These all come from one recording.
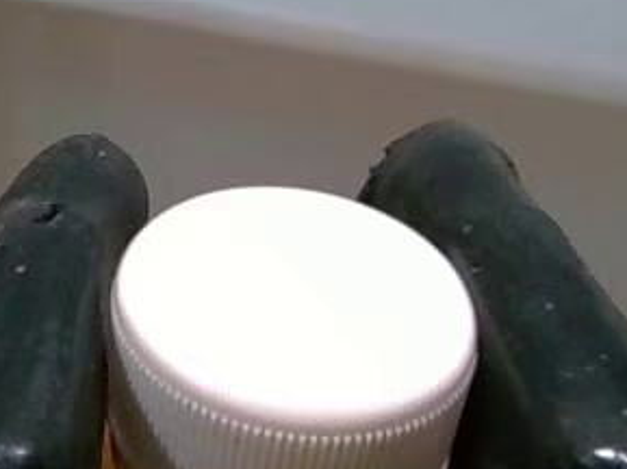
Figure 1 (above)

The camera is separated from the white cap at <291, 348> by 0.065 metres.
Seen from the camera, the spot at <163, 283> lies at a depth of 0.069 metres.
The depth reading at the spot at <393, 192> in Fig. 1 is 0.090 metres.
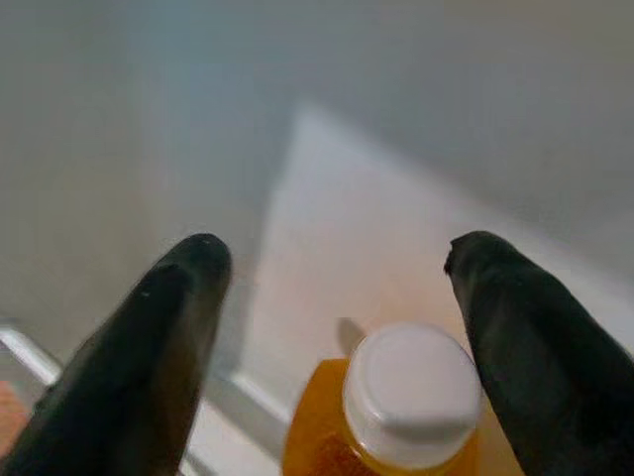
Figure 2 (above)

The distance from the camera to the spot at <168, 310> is 0.069 metres.
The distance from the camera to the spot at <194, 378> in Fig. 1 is 0.062 metres.
